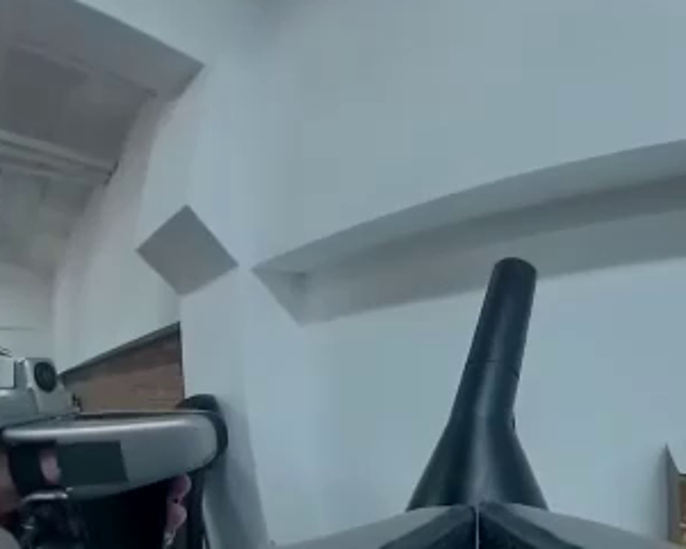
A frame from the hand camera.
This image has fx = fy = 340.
Give me the depth of the surface at (404, 349).
=> 80.6 cm
So how far away from us is the surface at (468, 342) in this picture?
=> 69.4 cm
Depth of the surface at (557, 176) from the viewer?
=> 51.7 cm
What's the distance to the surface at (340, 165) from the camera position?
=> 82.3 cm
What depth would a depth sensor at the camera report for the surface at (260, 149)?
=> 108.2 cm
So how far away from us is the surface at (340, 96) in this picture?
=> 88.0 cm
Estimate the distance between the camera and the surface at (336, 290).
=> 99.3 cm
Now find how far the surface at (468, 342) is from the surface at (340, 96).
=> 68.3 cm
